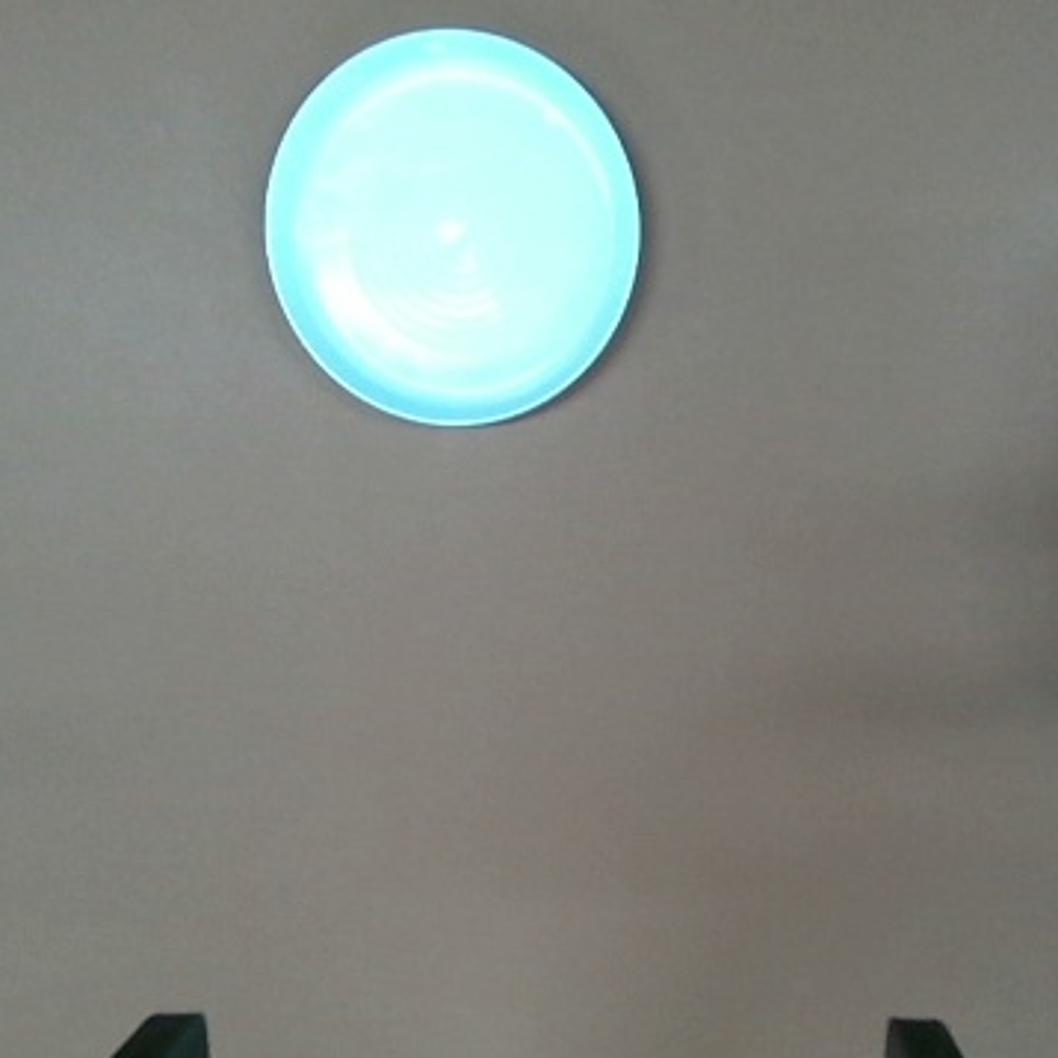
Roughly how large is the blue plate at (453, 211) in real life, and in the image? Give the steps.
Real size ≈ 18.5 cm
Edges: (453, 31), (453, 424)
Size in pixels = 424 − 31 = 393 px
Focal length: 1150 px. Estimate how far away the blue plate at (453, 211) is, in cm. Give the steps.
Distance from the camera = focal length × real size / size in pixels = 1150 × 18.5 / 393 = 54.1 cm
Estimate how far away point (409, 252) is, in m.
0.57
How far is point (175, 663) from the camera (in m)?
0.64
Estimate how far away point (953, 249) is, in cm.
57.1
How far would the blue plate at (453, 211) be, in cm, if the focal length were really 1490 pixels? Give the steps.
Distance from the camera = focal length × real size / size in pixels = 1490 × 18.5 / 393 = 70.1 cm
